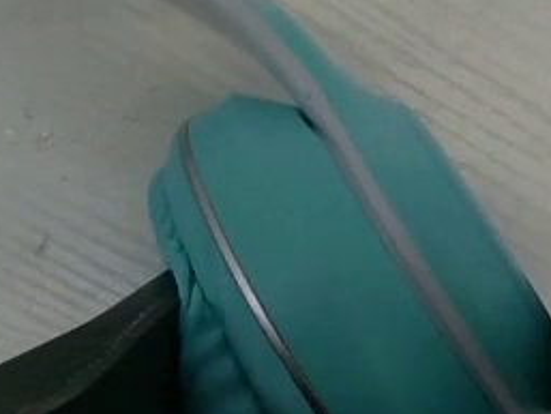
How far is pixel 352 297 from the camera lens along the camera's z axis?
119 mm

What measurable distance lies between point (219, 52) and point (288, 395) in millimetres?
92

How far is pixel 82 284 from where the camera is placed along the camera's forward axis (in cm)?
19.4

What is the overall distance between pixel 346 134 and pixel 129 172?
0.07 m

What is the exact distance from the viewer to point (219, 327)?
0.393 feet

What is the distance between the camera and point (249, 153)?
133 millimetres

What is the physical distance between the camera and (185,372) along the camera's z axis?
10.2 cm

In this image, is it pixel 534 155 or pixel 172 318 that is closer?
pixel 172 318

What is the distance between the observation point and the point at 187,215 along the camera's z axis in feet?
0.42

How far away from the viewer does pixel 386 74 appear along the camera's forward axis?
0.19 meters

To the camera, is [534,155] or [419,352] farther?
[534,155]

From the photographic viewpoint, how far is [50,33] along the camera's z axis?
7.31 inches

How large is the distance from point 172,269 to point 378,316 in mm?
33

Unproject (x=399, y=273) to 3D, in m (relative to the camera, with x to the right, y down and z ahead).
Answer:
(0.018, 0.010, 0.122)

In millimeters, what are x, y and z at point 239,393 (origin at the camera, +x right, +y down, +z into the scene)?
(-5, 26, 122)

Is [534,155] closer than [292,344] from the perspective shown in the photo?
No

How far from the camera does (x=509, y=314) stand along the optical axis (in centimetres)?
12.3

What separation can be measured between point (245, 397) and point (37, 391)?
0.120 ft

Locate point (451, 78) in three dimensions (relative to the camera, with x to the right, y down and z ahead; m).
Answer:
(0.040, -0.029, 0.186)

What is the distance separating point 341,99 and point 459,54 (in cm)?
5.6

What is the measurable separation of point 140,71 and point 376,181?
7.7 cm
